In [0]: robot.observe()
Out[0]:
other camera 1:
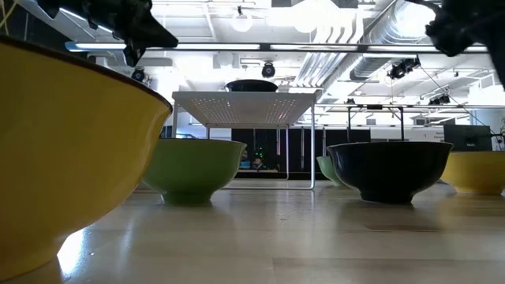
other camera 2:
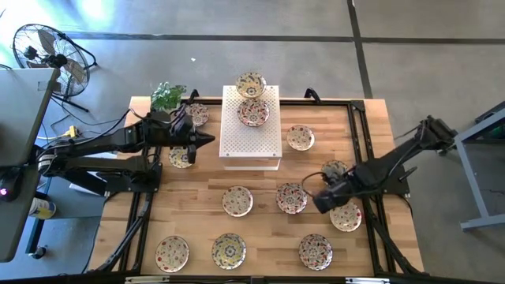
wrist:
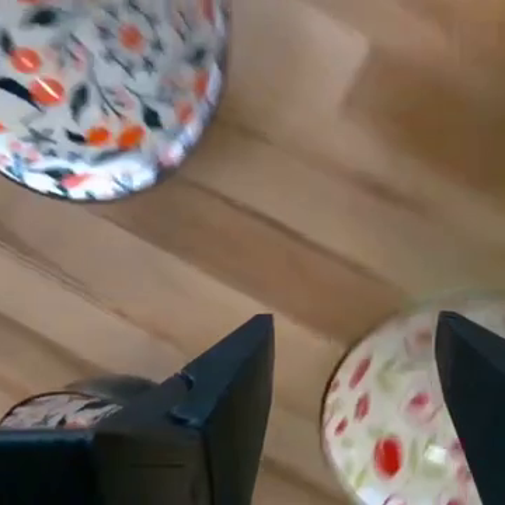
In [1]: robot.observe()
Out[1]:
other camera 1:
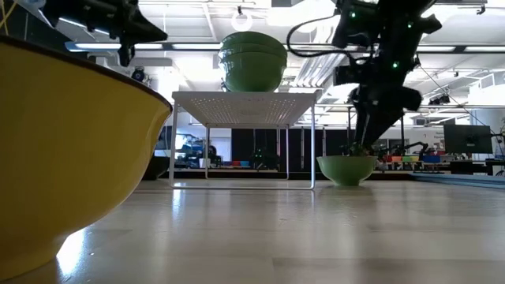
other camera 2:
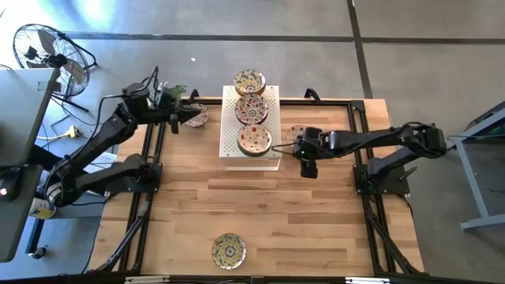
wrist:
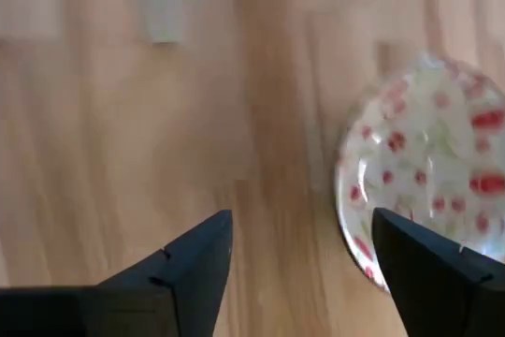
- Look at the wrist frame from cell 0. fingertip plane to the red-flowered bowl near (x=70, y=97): 10.6 cm.
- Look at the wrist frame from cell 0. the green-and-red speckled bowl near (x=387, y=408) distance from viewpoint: 23.7 cm.
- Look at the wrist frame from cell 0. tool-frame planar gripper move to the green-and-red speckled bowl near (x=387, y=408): 2.6 cm right / 10.4 cm down.
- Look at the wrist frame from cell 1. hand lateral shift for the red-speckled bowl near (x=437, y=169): 8.7 cm right.
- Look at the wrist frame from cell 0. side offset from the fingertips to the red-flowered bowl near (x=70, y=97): 11.5 cm left.
